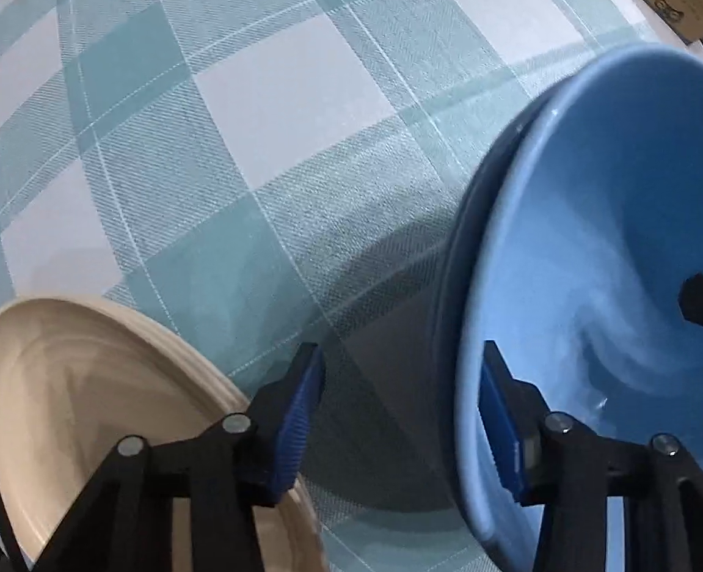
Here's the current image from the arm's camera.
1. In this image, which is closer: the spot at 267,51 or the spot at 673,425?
The spot at 673,425
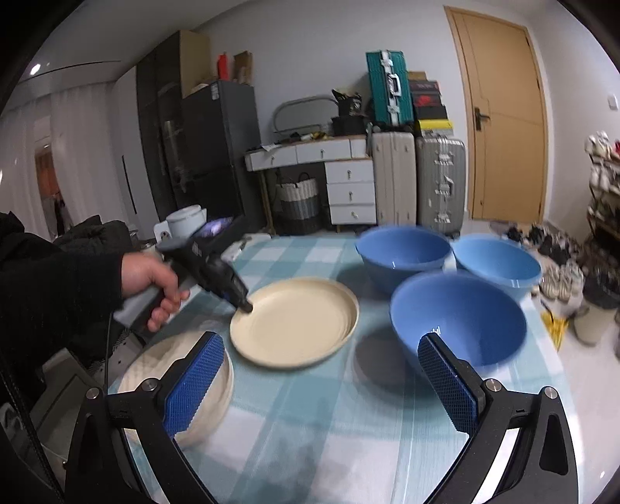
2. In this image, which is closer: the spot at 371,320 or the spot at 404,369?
The spot at 404,369
